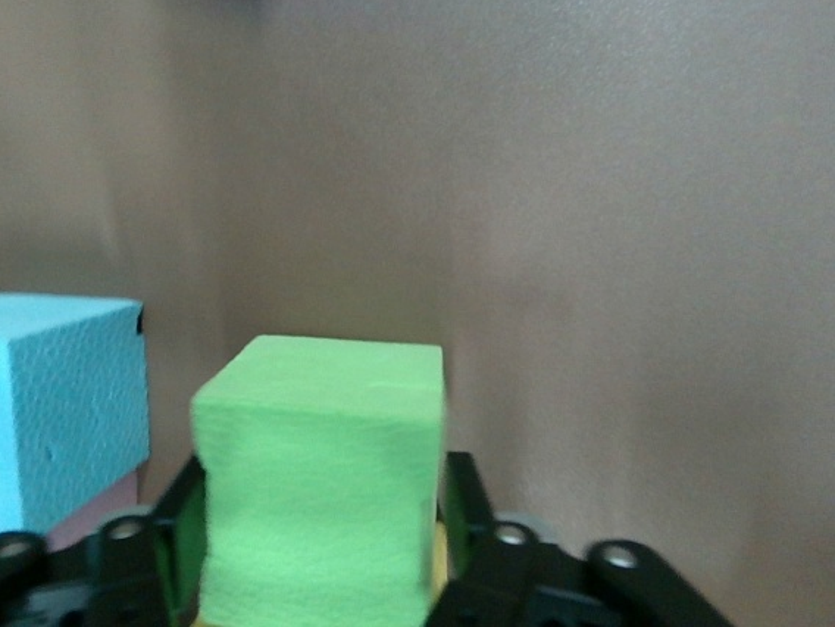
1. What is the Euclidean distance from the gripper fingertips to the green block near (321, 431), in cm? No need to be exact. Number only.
5
